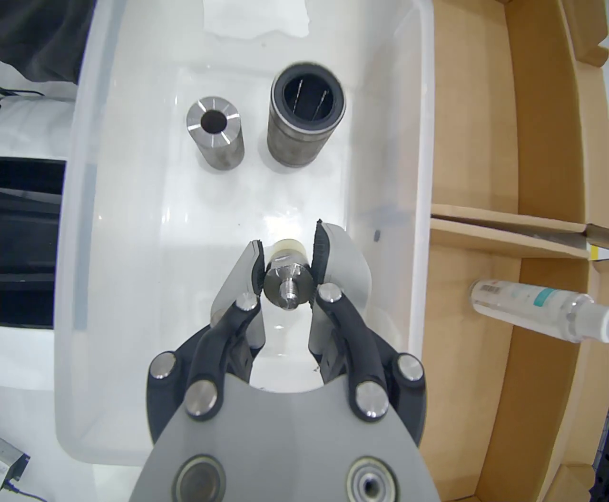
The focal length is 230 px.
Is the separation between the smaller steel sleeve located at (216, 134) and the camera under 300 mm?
Yes.
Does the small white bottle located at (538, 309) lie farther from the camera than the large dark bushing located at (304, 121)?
Yes.
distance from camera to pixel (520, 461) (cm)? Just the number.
21.5
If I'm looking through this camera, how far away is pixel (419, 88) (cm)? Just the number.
13.6
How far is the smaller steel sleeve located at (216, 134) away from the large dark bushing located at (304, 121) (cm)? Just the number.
6.3
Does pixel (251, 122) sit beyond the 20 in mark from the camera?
No.
